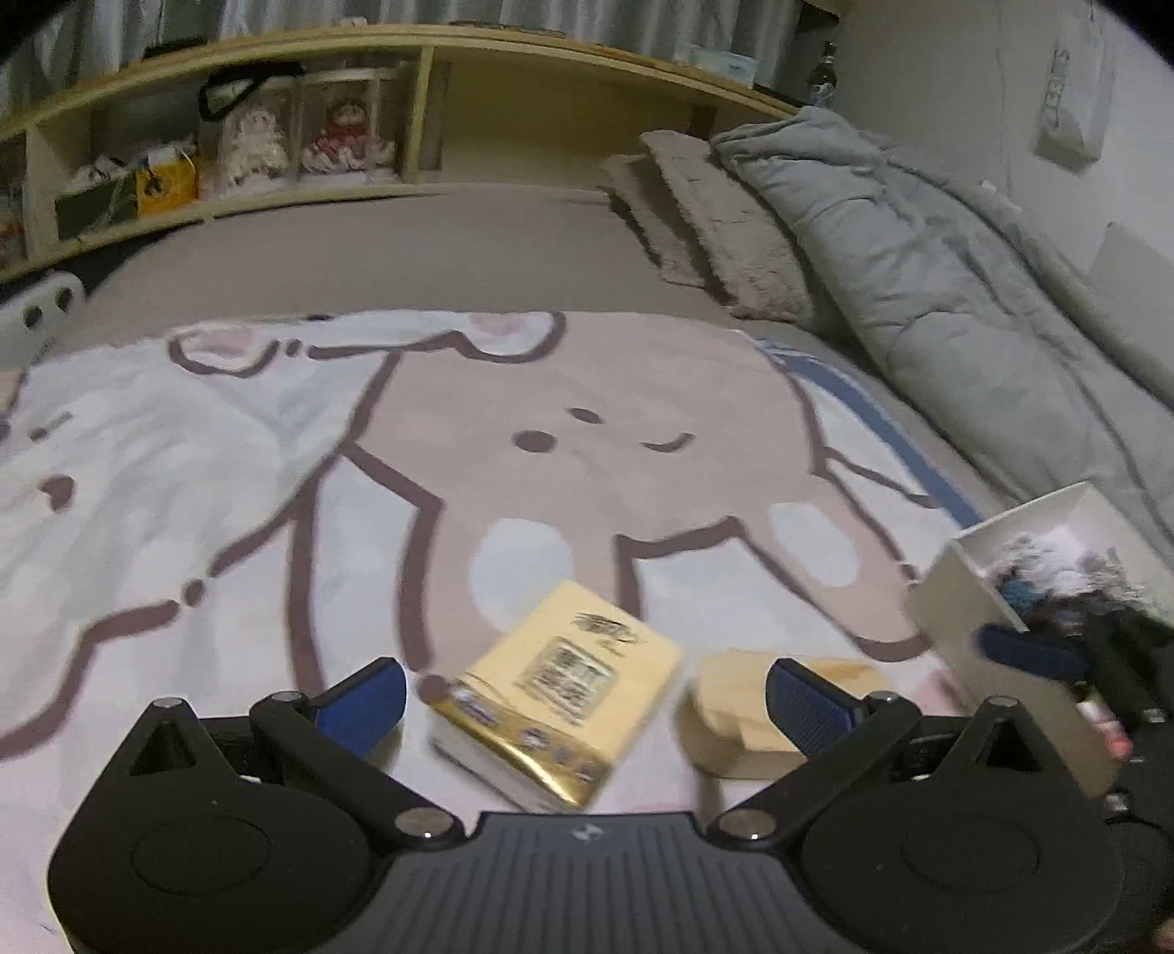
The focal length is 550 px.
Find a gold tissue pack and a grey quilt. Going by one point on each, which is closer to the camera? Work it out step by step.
Gold tissue pack: at (552, 707), depth ≈ 15.6 cm
Grey quilt: at (963, 306), depth ≈ 47.8 cm
Comparison: 15.6 < 47.8
Closer to the camera: gold tissue pack
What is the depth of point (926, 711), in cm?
21.0
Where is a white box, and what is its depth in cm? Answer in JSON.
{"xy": [955, 597], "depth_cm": 22.1}
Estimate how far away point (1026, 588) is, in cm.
20.8
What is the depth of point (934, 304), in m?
0.48
